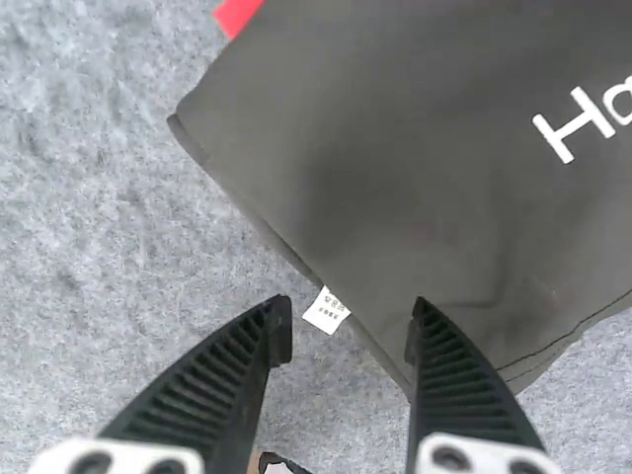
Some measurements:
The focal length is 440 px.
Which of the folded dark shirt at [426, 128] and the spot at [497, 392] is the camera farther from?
the folded dark shirt at [426, 128]
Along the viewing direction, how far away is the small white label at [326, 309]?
about 15.6 cm
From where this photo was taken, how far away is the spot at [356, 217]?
about 14.9 cm
